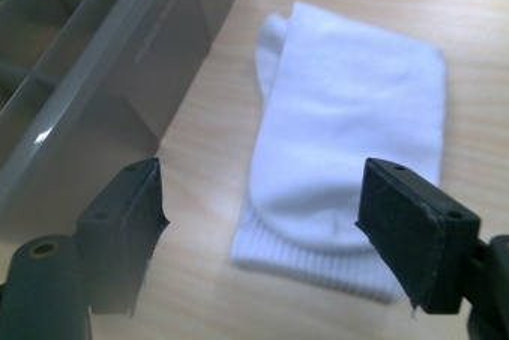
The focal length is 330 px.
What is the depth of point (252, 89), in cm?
19.2
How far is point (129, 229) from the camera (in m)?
0.072
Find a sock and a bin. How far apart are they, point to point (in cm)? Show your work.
Sock: at (344, 130), depth: about 15.6 cm
Bin: at (29, 92), depth: about 16.5 cm
Gap in the image plane: about 15.8 cm
Depth gap = 16.5 - 15.6 = 0.9 cm
Distance = sqrt(gap in the image plane^2 + depth gap^2) = sqrt(15.8^2 + 0.9^2) = 15.8 cm
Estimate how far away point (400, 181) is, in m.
0.082
